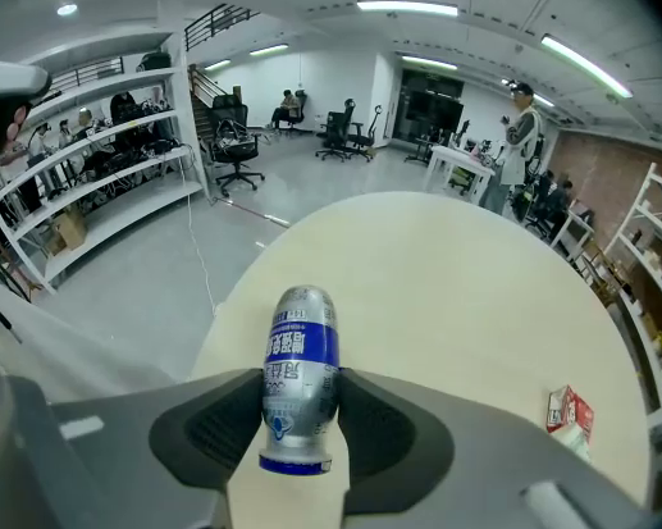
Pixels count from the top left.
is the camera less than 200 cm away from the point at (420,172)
No.
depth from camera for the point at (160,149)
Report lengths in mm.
Approx. 1408 mm.
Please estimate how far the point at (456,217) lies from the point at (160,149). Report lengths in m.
Approx. 2.478 m.
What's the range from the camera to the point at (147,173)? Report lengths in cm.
Approx. 166.1 cm.
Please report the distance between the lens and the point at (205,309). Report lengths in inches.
Approx. 36.8 in.
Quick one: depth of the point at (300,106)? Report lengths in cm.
Approx. 417.7 cm.
